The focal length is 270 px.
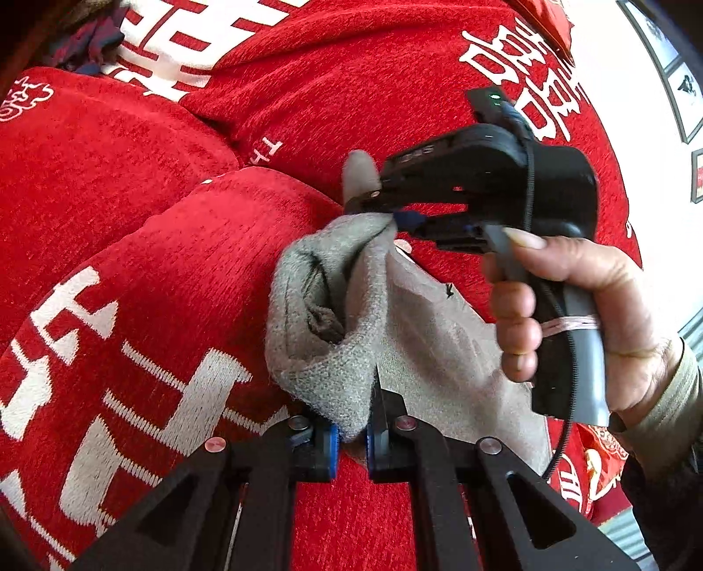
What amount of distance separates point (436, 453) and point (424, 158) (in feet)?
0.41

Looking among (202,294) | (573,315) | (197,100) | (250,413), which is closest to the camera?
(573,315)

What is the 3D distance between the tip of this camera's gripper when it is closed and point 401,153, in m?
0.12

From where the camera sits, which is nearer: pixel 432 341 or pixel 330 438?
pixel 330 438

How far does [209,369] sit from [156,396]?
31 mm

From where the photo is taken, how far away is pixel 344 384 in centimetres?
8.6

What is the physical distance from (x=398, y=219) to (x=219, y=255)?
134 millimetres

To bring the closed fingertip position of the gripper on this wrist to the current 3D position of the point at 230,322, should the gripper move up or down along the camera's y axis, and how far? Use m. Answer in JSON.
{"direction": "up", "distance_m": 0.022}

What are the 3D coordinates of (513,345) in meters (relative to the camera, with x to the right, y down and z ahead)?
(0.069, 0.019, 0.102)

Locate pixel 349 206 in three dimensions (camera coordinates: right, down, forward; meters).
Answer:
(-0.004, -0.073, 0.203)

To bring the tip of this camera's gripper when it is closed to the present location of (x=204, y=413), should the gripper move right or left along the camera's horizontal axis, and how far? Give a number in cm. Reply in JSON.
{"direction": "left", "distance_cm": 6.6}

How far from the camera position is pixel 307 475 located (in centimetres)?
6.7

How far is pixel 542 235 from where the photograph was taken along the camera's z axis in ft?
0.34

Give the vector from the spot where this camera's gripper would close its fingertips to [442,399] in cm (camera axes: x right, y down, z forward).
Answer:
(7.5, 4.9, 8.0)

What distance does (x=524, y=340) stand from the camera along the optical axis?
0.10 metres

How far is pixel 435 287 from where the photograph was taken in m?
0.39

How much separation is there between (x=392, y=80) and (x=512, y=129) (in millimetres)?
263

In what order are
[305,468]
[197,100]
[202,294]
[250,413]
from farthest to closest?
1. [197,100]
2. [202,294]
3. [250,413]
4. [305,468]

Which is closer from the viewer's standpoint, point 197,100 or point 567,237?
point 567,237

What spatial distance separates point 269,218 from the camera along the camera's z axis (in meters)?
0.24

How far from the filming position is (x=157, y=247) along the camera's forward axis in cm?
14.8

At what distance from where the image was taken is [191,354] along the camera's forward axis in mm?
115

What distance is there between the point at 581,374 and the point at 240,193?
0.30 m

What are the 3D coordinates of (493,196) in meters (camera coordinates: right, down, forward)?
(0.070, -0.052, 0.116)

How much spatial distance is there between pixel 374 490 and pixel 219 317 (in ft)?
0.43

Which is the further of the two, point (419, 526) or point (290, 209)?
point (290, 209)

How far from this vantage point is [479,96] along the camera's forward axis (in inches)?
4.93
